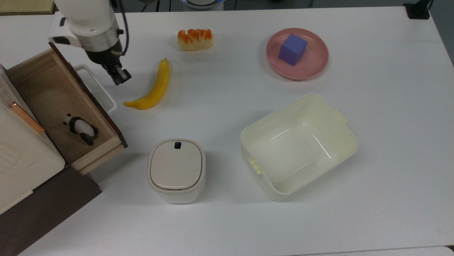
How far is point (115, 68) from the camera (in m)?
0.691
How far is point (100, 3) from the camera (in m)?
0.529
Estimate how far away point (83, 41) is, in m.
0.590
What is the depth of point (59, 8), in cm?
52.2
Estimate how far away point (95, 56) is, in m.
0.645
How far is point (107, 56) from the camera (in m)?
0.648
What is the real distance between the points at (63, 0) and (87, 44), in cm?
10.8
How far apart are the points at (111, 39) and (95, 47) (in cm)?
3.4
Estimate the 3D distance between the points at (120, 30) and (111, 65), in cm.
9.2
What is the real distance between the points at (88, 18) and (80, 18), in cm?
1.3
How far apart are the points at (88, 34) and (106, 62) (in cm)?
9.8
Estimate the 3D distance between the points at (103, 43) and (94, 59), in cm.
6.5
